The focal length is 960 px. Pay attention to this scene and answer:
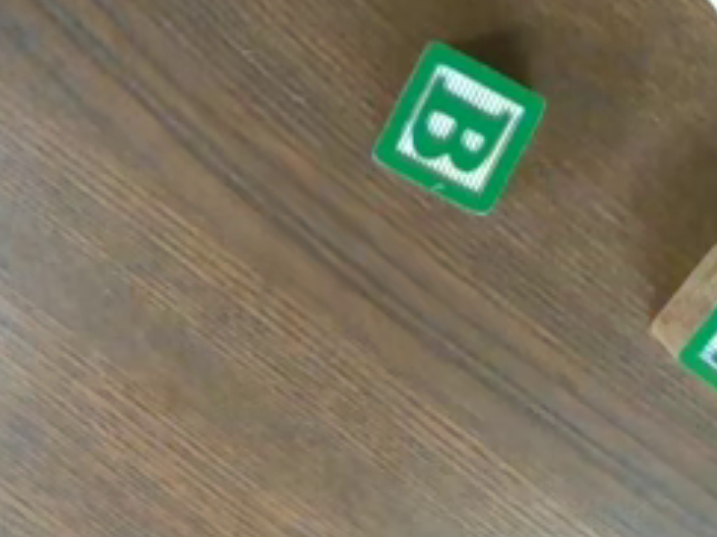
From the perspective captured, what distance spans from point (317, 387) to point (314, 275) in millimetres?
31

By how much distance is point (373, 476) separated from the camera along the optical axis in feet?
0.866

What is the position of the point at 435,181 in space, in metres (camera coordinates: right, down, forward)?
(0.018, -0.020, 0.218)

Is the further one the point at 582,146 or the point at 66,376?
the point at 66,376

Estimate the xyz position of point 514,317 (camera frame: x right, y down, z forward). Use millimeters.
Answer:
(42, 13, 252)

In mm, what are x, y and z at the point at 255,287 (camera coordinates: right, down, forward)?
(-26, 5, 258)

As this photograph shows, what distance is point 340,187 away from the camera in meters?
0.251

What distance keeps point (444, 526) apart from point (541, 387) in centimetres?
4.8

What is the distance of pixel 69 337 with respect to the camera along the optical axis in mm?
266

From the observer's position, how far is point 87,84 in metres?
0.254

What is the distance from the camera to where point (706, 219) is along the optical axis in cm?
24.3

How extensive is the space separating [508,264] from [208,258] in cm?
7.9

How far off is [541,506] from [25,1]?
18.9 centimetres

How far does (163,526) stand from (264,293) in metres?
0.073

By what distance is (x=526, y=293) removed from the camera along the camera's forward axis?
0.824ft

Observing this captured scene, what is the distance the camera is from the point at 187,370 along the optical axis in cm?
26.4

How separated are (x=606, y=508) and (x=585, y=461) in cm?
1.5

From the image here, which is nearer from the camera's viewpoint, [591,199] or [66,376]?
[591,199]

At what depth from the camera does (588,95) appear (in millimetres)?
241

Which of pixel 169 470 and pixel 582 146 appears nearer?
pixel 582 146

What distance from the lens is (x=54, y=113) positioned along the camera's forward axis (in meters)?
0.256
